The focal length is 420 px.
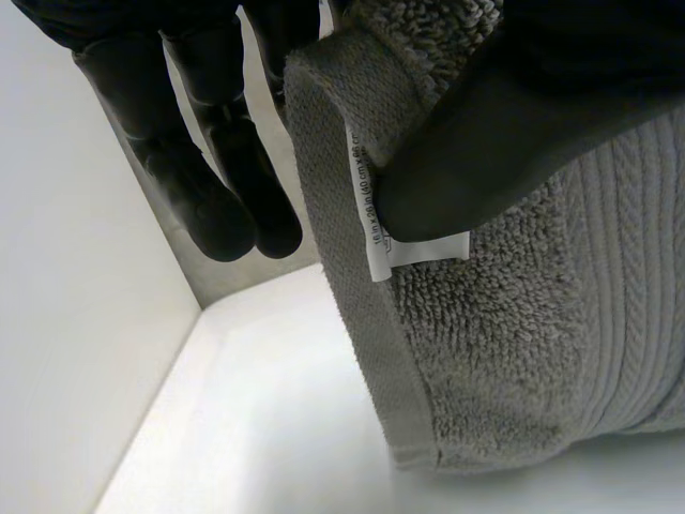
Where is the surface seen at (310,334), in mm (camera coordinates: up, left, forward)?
(-84, 37, 480)

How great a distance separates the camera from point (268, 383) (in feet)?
1.355

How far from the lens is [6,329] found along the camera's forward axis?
1.036 feet

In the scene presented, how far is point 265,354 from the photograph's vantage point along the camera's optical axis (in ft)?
1.537

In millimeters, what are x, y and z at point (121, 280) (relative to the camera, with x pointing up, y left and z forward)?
(-23, 263, 495)

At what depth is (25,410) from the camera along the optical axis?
1.002ft

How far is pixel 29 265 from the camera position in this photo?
36.1 cm

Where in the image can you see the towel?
[513, 322]

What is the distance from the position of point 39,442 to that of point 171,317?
0.281 metres

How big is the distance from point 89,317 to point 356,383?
272 millimetres

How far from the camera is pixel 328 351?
43.1cm

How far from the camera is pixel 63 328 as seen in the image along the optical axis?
373mm

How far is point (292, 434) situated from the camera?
1.090 feet

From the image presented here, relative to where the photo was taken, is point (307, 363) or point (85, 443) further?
point (307, 363)

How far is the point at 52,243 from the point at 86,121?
0.753ft

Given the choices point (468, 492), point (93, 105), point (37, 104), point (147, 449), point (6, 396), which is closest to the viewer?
point (468, 492)

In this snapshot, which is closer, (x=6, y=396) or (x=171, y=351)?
(x=6, y=396)

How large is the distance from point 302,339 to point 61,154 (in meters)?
0.341
